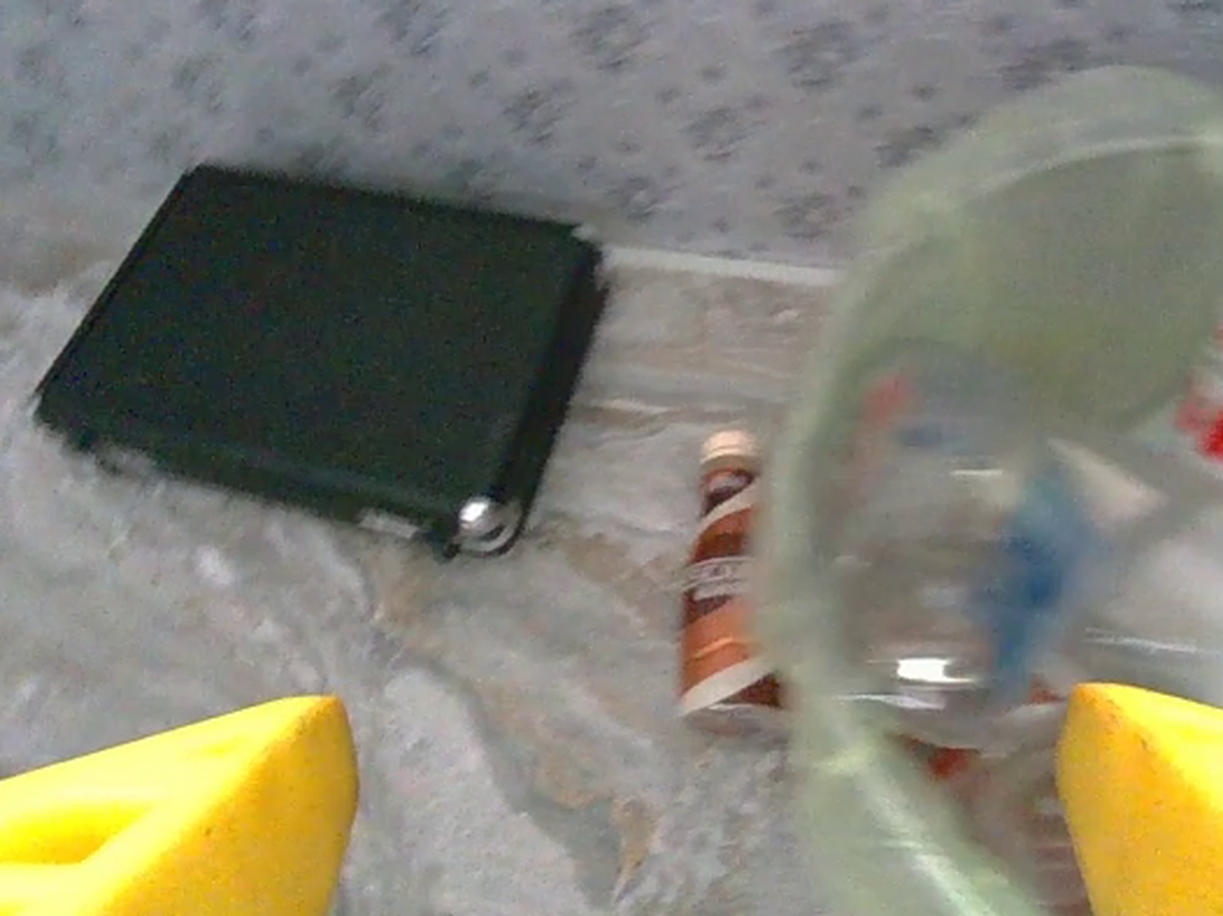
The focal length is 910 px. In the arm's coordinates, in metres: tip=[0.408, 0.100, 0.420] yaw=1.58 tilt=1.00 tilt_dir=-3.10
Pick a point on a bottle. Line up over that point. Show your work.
Bottle: pixel (724, 587)
Spot straight below the gripper: (761, 908)
Gap right in the image ≈ -0.010 m
Gap up in the image ≈ 0.138 m
Image right, in the arm's axes = (cos(yaw), sin(yaw)) = (cos(1.58), sin(1.58)) = (-0.009, 1.000)
Image up, in the arm's axes = (-sin(yaw), cos(yaw)) = (-1.000, -0.009)
Move = gap right · image right + gap up · image up = -0.010 · (-0.009, 1.000) + 0.138 · (-1.000, -0.009) = (-0.138, -0.011) m
Target = tip + move = (0.408, 0.100) + (-0.138, -0.011) = (0.270, 0.089) m
Distance to move = √((-0.138)² + (-0.011)²) = 0.138 m
Lined up before the move (within 0.02 m)? 0.138 ≥ 0.02, so no
